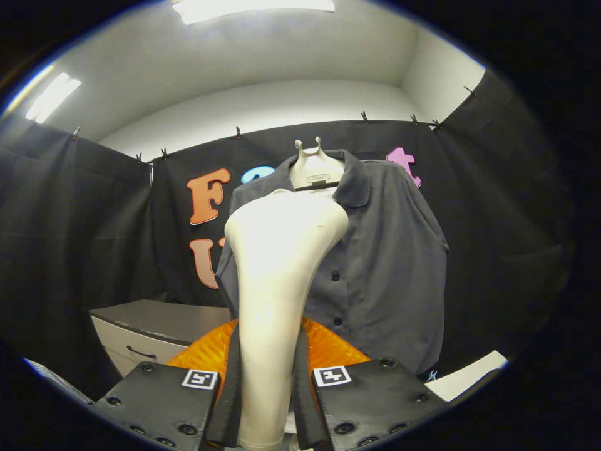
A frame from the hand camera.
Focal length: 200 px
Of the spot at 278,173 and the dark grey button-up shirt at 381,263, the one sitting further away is the spot at 278,173.
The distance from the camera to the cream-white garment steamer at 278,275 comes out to 4.6 inches.
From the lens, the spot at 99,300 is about 21.8 inches away.
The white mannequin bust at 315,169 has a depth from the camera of 17.6 inches.
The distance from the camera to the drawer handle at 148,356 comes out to 12.6 inches.
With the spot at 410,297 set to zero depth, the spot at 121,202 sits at 20.8 inches.
